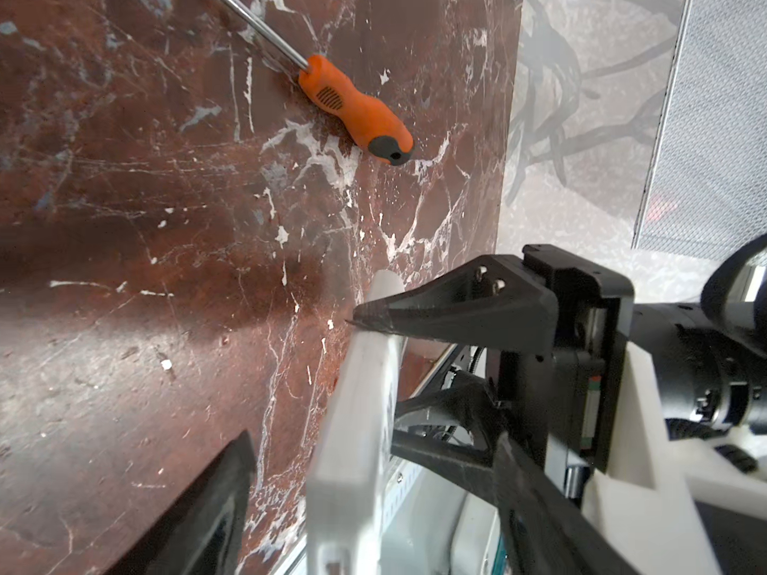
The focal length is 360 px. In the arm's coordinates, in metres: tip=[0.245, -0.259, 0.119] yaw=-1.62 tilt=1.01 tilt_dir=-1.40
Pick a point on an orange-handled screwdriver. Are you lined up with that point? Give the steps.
Orange-handled screwdriver: at (378, 132)
Going straight down, the gripper lands at: (327, 441)
Offset right in the picture ≈ 0.140 m
Offset up in the picture ≈ 0.083 m
Picture right, in the arm's axes = (cos(yaw), sin(yaw)) = (cos(-1.62), sin(-1.62)) = (-0.049, -0.999)
Picture up, in the arm's axes = (-sin(yaw), cos(yaw)) = (0.999, -0.049)
Move = offset right × picture right + offset up × picture up = 0.140 × (-0.049, -0.999) + 0.083 × (0.999, -0.049) = (0.076, -0.144) m
New position = tip + move = (0.245, -0.259) + (0.076, -0.144) = (0.321, -0.403) m
Length of the move = √(0.076² + (-0.144)²) = 0.163 m
Lined up (within 0.02 m)? 0.163 ≥ 0.02, so no
